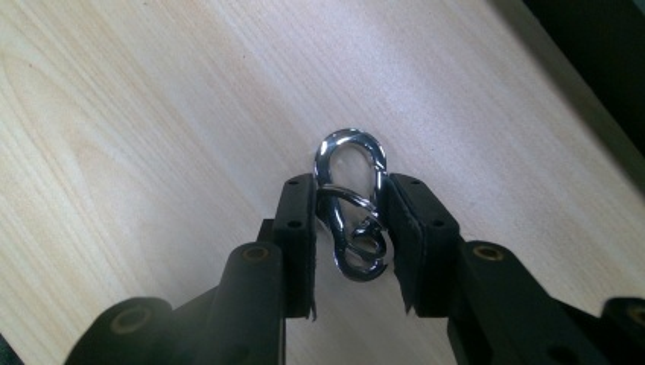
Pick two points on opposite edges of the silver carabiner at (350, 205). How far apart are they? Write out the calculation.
Actual span ≈ 4.6 cm
Endpoints: (350, 130), (350, 277)
Apparent span = 277 - 130 = 147 px
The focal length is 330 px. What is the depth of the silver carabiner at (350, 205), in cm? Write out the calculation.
Distance = focal length × actual span / apparent span = 330 × 4.6 / 147 = 10.3 cm
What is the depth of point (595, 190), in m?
0.105
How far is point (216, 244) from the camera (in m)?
0.117
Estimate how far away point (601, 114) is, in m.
0.104
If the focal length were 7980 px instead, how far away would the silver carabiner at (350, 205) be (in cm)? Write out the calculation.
Distance = focal length × actual span / apparent span = 7980 × 4.6 / 147 = 249.7 cm
